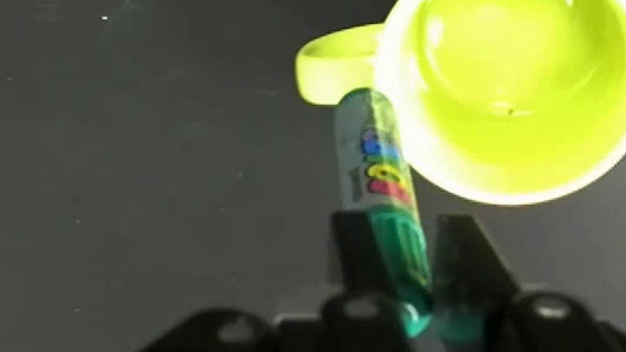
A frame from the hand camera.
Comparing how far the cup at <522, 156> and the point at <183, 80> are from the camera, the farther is the point at <183, 80>.
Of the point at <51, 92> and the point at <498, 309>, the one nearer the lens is the point at <498, 309>.
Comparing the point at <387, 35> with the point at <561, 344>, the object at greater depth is the point at <387, 35>.
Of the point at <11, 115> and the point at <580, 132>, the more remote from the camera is the point at <11, 115>.
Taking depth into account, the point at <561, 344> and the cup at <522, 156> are 21.6 cm apart.
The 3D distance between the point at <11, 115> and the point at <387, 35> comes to 23.9 cm.
